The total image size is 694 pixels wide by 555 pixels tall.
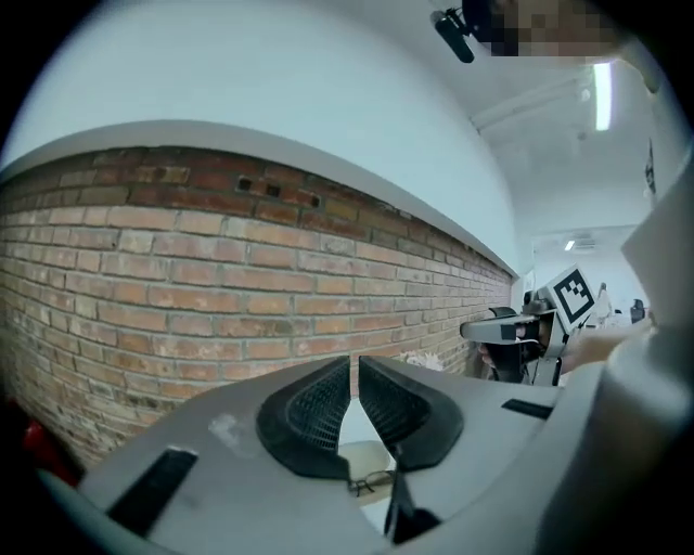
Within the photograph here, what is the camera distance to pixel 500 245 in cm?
101.0

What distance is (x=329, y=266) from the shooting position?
463 millimetres

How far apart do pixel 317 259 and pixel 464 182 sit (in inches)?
33.12

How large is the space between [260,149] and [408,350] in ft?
2.69

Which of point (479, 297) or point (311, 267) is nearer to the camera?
point (311, 267)

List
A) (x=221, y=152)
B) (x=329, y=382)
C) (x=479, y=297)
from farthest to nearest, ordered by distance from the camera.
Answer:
(x=479, y=297) > (x=221, y=152) > (x=329, y=382)

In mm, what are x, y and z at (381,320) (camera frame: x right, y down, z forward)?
(109, 151, 558)

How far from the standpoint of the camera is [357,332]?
0.51m

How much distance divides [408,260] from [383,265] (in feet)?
0.45

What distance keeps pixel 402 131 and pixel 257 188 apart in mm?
499

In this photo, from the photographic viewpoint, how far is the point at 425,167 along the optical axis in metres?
0.48

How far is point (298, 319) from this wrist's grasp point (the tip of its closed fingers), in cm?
34.4

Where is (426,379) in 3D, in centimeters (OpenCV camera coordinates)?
(3.4, 4.6, 6.2)

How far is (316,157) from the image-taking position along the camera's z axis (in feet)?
1.06

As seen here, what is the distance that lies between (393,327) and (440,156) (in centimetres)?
74.4

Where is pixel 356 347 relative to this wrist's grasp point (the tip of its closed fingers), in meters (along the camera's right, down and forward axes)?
(0.012, 0.174, 0.395)

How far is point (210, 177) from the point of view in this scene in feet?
0.97

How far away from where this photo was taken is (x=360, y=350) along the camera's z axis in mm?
514

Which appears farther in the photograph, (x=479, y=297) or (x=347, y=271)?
(x=479, y=297)

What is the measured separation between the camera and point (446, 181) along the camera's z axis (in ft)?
1.83

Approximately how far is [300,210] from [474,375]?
69.85 inches

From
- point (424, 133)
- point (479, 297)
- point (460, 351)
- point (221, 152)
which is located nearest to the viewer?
point (221, 152)

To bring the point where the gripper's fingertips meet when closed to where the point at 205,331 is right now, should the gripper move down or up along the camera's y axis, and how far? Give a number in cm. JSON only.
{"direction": "down", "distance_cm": 7.3}

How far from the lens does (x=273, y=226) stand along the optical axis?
386mm

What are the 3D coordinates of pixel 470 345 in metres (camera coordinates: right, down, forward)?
(0.882, 0.500, 0.995)

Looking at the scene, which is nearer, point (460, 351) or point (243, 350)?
point (243, 350)

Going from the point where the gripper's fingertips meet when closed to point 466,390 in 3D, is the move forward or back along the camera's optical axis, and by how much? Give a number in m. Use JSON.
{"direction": "back", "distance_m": 0.061}
